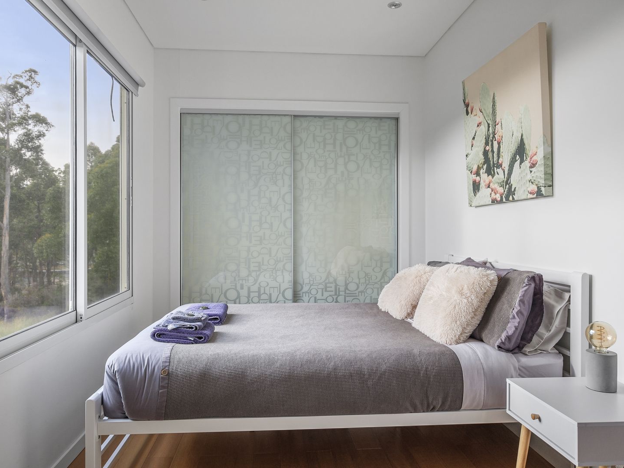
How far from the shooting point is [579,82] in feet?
6.35

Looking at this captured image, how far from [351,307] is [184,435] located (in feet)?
4.56

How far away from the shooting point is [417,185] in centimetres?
396

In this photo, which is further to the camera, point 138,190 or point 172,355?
point 138,190

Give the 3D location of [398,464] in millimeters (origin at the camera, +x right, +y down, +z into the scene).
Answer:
(420, 1126, 2073)

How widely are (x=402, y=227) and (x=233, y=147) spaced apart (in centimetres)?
172

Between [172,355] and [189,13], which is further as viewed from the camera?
[189,13]

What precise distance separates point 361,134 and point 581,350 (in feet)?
8.63

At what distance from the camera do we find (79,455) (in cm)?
225

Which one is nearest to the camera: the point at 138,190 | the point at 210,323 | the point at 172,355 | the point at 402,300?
the point at 172,355

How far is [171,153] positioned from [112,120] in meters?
0.88

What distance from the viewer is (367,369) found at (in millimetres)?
1919

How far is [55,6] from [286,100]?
2024 millimetres

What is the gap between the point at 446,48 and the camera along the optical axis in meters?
3.45

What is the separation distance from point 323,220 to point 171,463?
93.7 inches

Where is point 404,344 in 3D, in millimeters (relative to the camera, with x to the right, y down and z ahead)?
(452, 543, 2083)

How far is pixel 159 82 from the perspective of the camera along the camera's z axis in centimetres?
376

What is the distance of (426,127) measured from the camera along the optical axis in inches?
154

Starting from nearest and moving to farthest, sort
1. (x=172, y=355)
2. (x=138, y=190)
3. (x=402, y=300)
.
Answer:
(x=172, y=355)
(x=402, y=300)
(x=138, y=190)

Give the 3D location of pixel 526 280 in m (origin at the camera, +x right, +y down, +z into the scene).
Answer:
(1.01, 0.22, 1.99)

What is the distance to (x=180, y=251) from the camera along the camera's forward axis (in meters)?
3.80

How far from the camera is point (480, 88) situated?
277 cm
